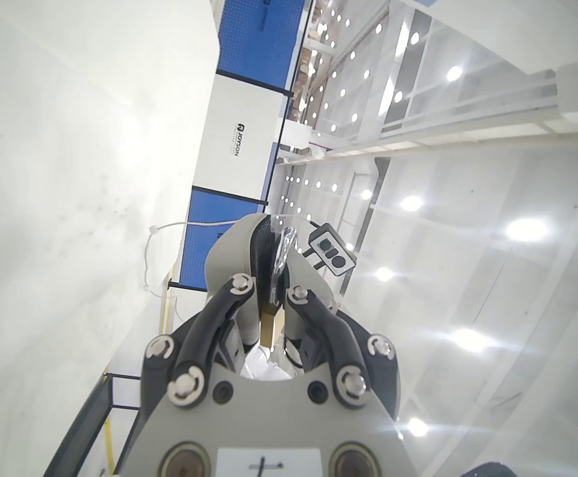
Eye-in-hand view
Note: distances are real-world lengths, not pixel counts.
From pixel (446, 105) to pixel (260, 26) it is five hundred seventy-four centimetres.
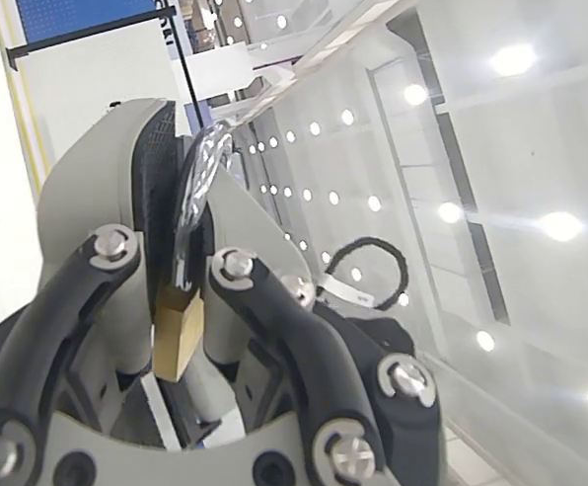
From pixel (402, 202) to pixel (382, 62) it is two hundred sixty-six centimetres.
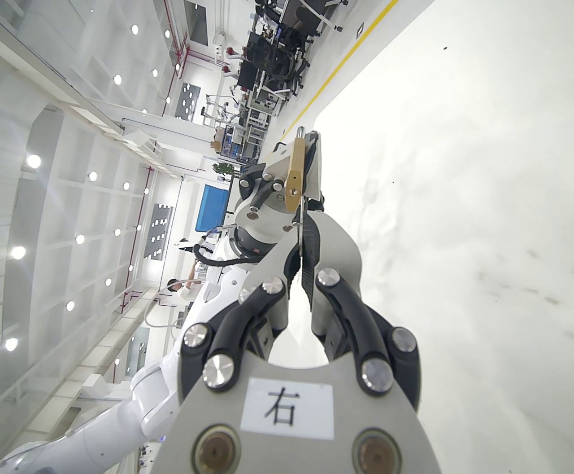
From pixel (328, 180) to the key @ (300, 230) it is forty centimetres.
